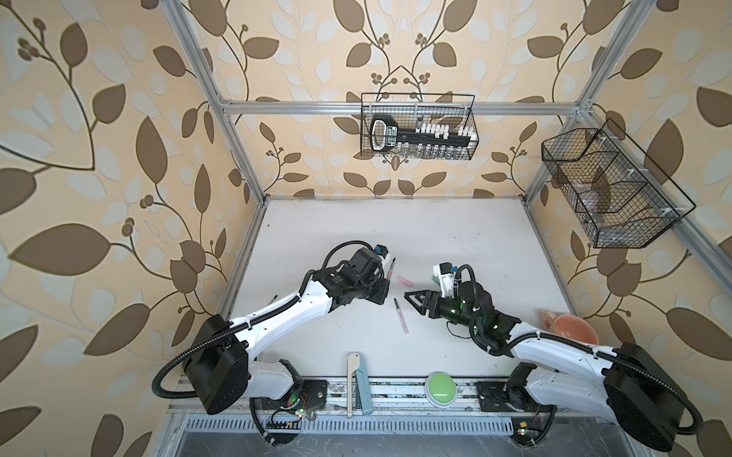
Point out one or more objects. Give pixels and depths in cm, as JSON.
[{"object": "rear black wire basket", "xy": [394, 126], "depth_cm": 82.8}, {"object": "pink pen", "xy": [403, 321], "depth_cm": 88.3}, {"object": "side black wire basket", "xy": [616, 191], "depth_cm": 76.2}, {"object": "black socket set rail", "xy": [385, 133], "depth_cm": 84.7}, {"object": "green round button", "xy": [440, 390], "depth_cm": 74.1}]
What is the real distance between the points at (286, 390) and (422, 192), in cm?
89.0
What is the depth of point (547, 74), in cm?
86.2
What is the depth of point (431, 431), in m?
0.707
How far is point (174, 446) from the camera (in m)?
0.689
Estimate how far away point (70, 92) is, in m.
0.505
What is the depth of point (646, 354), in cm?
44.4
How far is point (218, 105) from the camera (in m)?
0.917
